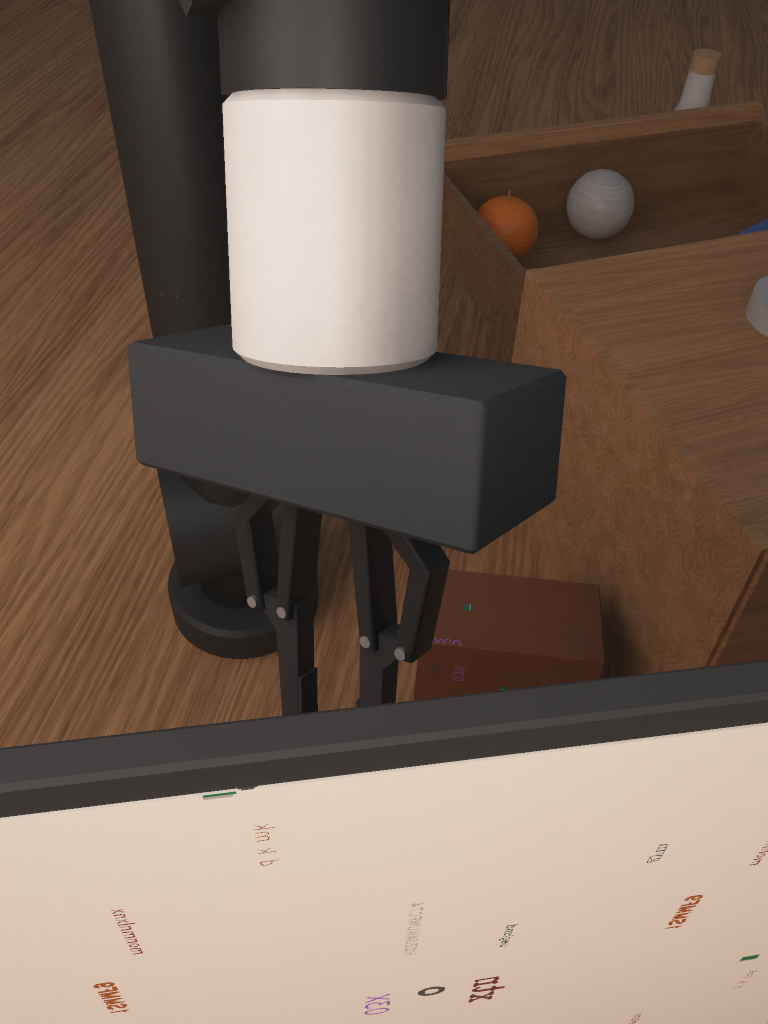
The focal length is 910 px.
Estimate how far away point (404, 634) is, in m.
0.318
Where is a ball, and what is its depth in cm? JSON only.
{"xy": [600, 204], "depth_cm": 89.2}
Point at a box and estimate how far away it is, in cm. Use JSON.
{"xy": [511, 635], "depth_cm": 63.4}
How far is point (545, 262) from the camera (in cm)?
90.6
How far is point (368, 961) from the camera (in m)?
0.223
